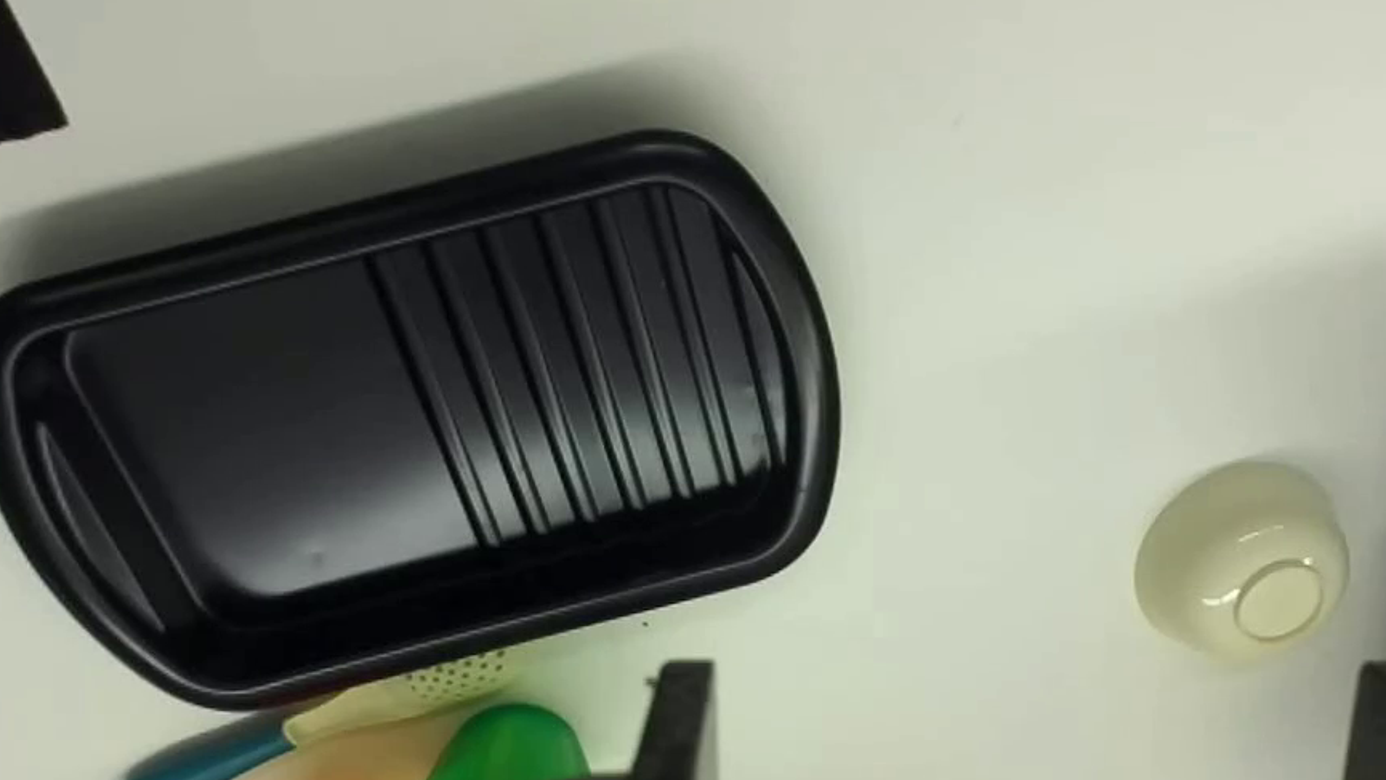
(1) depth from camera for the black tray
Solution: I'd estimate 39.0 cm.
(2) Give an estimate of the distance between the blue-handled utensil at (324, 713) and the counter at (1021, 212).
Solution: 30.4 cm
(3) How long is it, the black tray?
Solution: Maybe 25.8 cm.
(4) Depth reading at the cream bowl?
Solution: I'd estimate 43.0 cm.
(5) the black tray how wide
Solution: My estimate is 15.2 cm.
